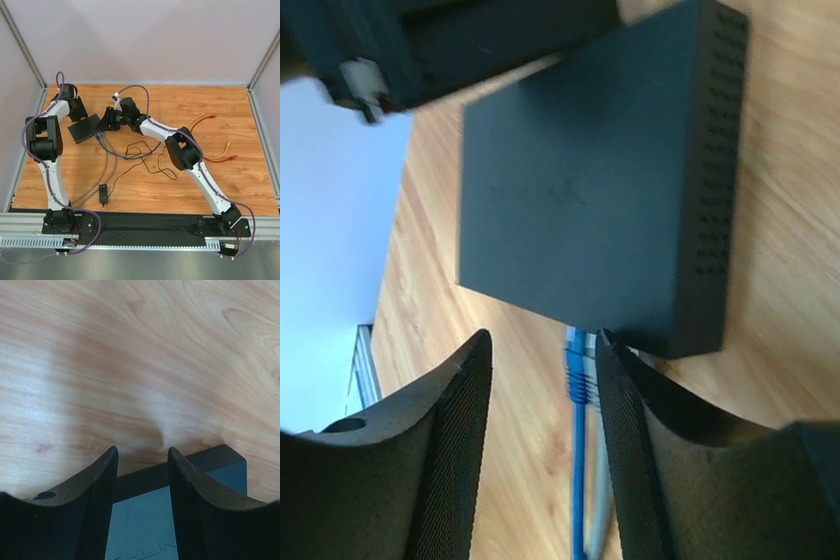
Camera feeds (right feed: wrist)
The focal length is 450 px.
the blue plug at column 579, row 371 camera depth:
181 mm
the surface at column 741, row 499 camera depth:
47 mm
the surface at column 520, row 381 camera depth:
250 mm
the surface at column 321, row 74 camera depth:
118 mm
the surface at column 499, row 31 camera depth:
139 mm
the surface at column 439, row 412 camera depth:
80 mm
